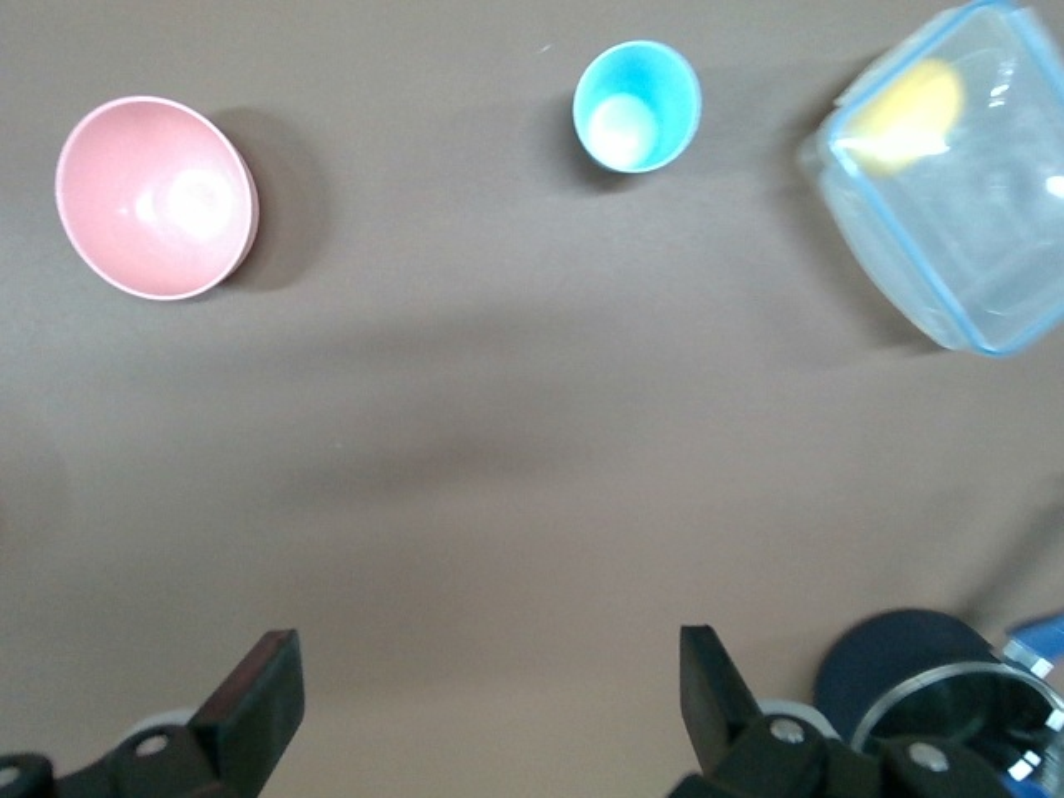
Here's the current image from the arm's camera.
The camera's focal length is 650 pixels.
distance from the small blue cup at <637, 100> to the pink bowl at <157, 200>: 366 millimeters
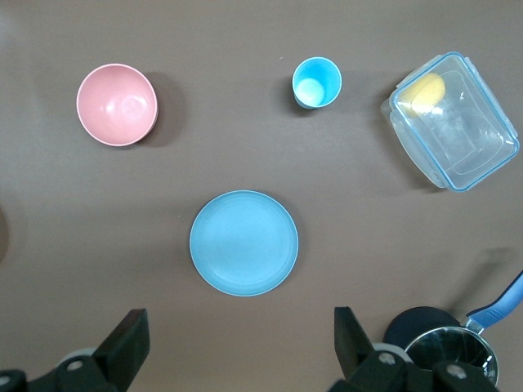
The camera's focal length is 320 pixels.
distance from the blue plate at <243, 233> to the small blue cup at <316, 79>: 309 millimeters
